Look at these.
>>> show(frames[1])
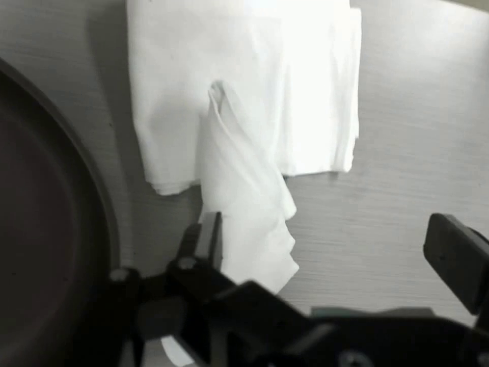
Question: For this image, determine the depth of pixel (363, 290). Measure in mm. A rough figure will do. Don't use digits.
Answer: three hundred eighty-six millimetres

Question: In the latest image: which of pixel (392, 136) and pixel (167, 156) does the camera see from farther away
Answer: pixel (392, 136)

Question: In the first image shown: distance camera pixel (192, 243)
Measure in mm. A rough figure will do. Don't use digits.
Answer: one hundred thirty-three millimetres

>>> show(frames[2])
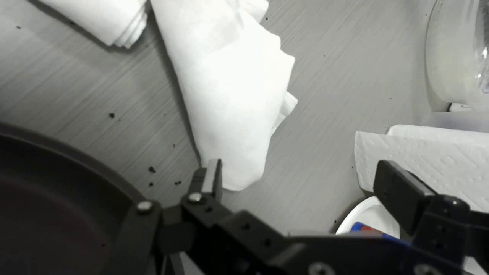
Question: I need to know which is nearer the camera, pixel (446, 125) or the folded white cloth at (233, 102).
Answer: the folded white cloth at (233, 102)

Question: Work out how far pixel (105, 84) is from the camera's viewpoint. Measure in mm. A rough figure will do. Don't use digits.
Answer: two hundred fifteen millimetres

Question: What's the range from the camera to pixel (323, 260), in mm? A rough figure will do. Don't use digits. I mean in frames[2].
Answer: seventy-five millimetres

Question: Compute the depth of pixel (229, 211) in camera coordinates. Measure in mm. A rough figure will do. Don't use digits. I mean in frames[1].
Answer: two hundred eighty millimetres

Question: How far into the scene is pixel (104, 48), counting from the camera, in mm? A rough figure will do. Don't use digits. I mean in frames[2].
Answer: two hundred eleven millimetres

